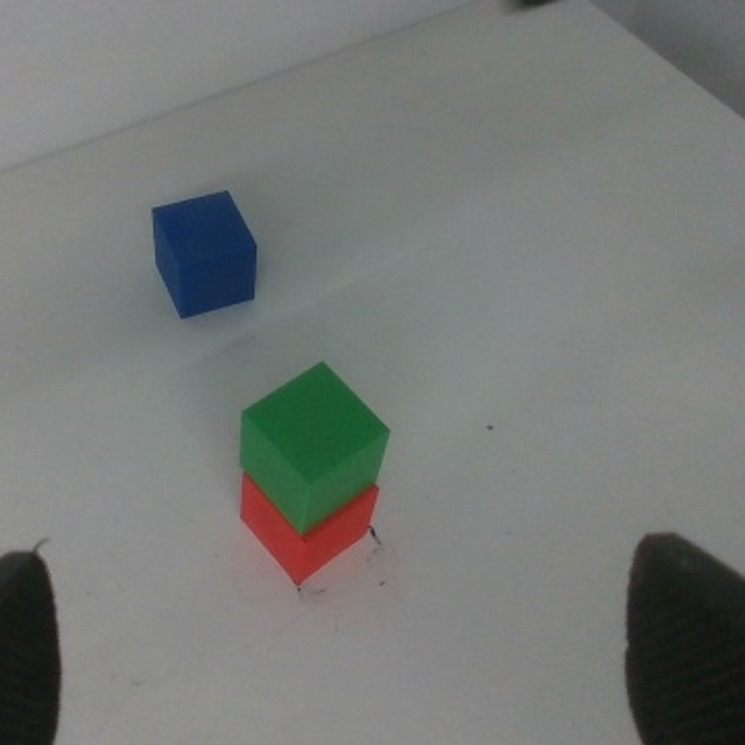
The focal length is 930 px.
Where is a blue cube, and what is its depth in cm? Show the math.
Location: (201, 234)
Edges: (191, 200), (220, 308)
Span in pixels = sqrt((220 - 191)**2 + (308 - 200)**2) = 112 px
Actual span ~ 6.9 cm
Depth = focal length * actual span / span in pixels = 930 * 6.9 / 112 = 57.3 cm
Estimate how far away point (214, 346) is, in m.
0.58
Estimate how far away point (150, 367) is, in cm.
56.7
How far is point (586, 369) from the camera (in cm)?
58.2
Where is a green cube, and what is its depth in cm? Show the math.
Location: (313, 433)
Edges: (269, 395), (355, 495)
Span in pixels = sqrt((355 - 269)**2 + (495 - 395)**2) = 132 px
Actual span ~ 6.5 cm
Depth = focal length * actual span / span in pixels = 930 * 6.5 / 132 = 45.8 cm
